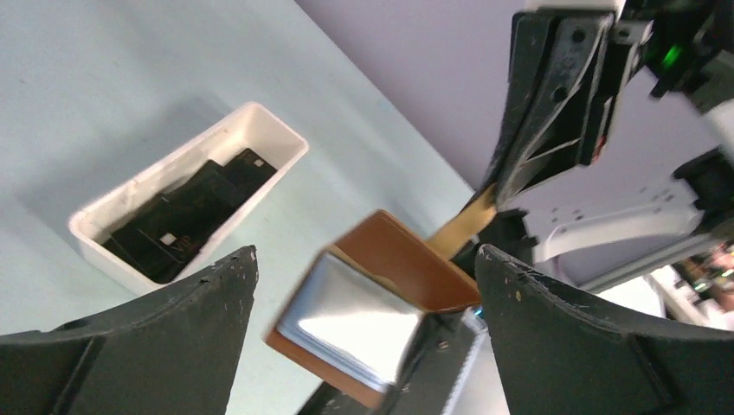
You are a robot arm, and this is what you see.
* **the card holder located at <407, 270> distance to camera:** 26.3 centimetres.
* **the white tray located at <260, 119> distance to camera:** 49.1 centimetres.
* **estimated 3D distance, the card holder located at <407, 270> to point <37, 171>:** 36.7 centimetres.
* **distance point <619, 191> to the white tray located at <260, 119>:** 66.6 centimetres.
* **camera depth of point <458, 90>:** 79.1 centimetres.
